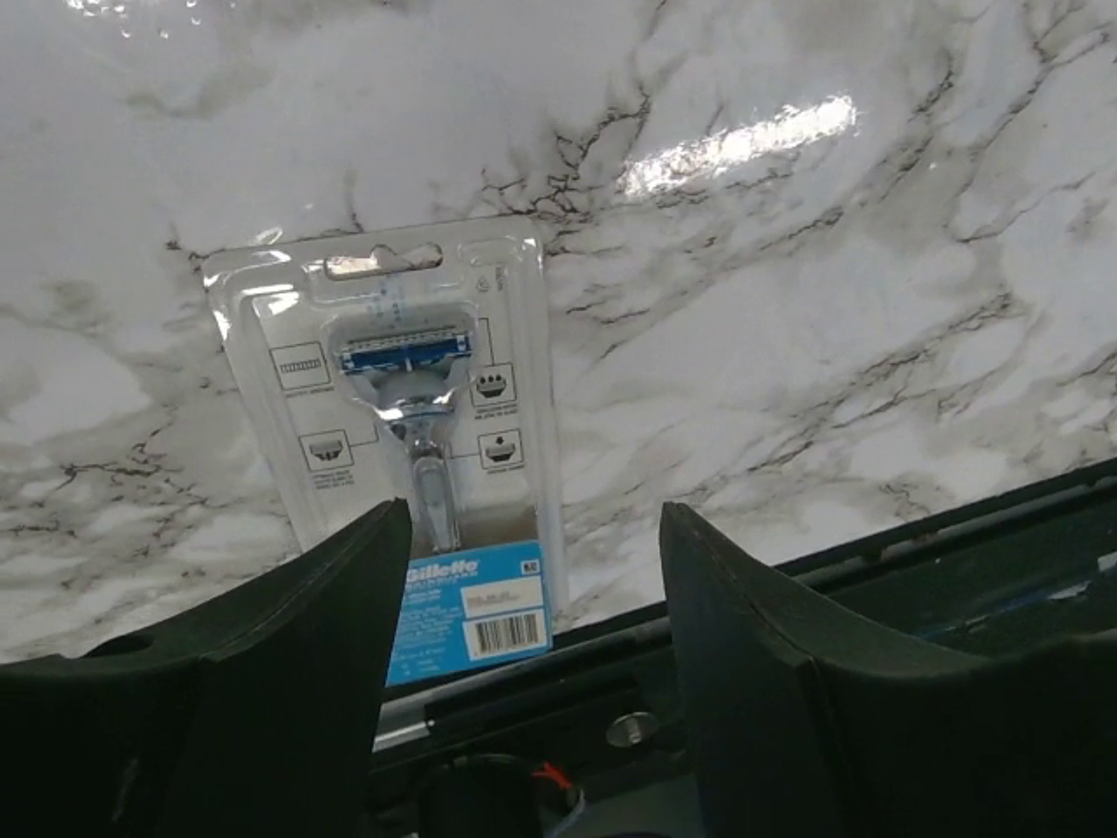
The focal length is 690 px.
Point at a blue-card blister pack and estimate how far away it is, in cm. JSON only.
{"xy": [390, 353], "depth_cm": 22.2}
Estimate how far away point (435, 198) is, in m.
0.208
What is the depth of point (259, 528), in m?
0.261
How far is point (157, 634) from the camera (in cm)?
7.7
